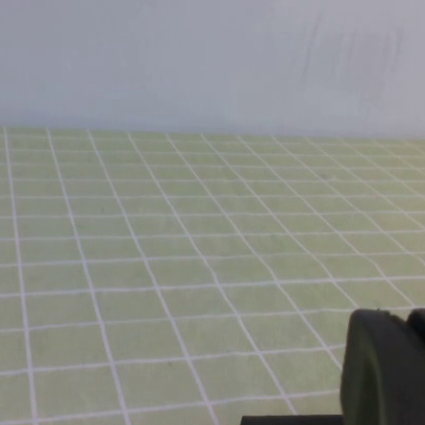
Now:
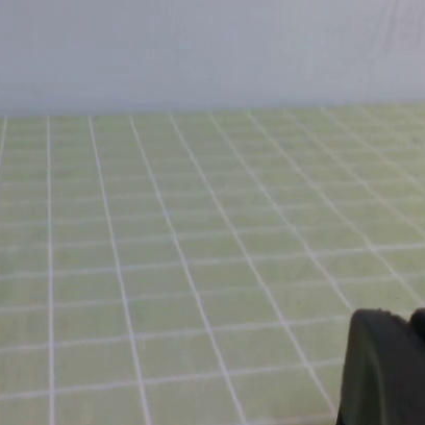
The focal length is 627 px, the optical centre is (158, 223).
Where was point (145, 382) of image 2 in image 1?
[40, 421]
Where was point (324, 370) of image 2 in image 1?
[223, 409]
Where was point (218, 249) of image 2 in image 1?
[127, 277]
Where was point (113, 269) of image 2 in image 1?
[16, 295]
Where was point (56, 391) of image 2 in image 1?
out of view
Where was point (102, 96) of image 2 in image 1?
[20, 109]
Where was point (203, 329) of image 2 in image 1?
[106, 363]
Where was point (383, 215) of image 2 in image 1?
[290, 248]
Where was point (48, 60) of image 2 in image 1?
out of view
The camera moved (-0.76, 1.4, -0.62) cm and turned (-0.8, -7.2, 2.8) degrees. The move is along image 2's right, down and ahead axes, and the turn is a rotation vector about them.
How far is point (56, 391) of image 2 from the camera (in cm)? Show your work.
In image 1: out of view, so can't triangulate
Estimated depth ~ 35.0 cm
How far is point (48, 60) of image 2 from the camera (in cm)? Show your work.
In image 1: out of view, so can't triangulate
Estimated depth ~ 72.0 cm
